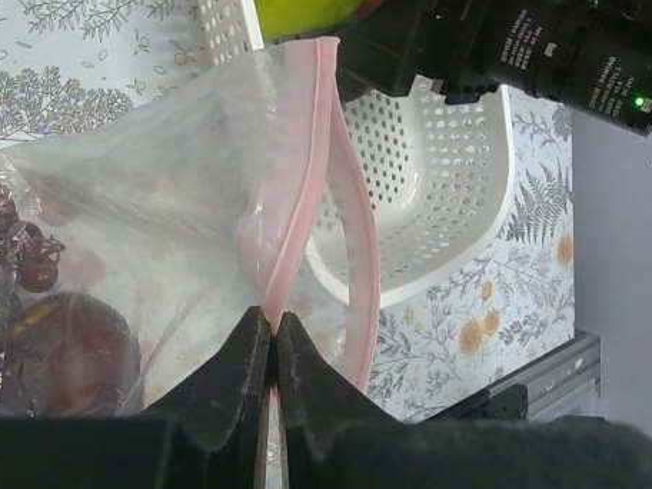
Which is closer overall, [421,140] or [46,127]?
[46,127]

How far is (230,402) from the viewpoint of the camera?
0.270ft

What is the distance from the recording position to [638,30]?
292mm

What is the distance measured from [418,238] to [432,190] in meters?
0.062

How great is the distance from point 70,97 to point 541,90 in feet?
0.904

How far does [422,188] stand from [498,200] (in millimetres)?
72

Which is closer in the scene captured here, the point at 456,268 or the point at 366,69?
the point at 366,69

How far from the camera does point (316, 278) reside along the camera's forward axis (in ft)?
1.218

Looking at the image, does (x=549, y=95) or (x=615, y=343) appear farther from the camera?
(x=615, y=343)

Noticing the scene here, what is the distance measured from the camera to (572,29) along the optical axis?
1.000ft

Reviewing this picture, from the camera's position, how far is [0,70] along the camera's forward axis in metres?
0.298

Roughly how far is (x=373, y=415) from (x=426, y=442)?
49 mm

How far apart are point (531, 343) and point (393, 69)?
46.8 centimetres

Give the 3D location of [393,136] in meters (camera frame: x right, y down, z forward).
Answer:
(0.059, -0.095, 0.506)

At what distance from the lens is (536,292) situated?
0.701m

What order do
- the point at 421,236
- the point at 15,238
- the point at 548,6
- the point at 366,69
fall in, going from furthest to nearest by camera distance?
the point at 421,236 → the point at 366,69 → the point at 548,6 → the point at 15,238

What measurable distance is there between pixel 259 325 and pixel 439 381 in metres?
0.491

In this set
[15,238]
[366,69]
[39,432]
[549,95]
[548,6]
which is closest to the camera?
[39,432]

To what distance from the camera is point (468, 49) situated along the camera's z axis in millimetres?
336

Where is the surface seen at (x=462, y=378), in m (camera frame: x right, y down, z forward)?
(0.145, 0.143, 0.611)

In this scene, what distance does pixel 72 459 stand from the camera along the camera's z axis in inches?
1.20

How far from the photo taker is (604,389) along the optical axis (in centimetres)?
82.4

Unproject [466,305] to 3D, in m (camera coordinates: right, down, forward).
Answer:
(0.148, 0.064, 0.606)
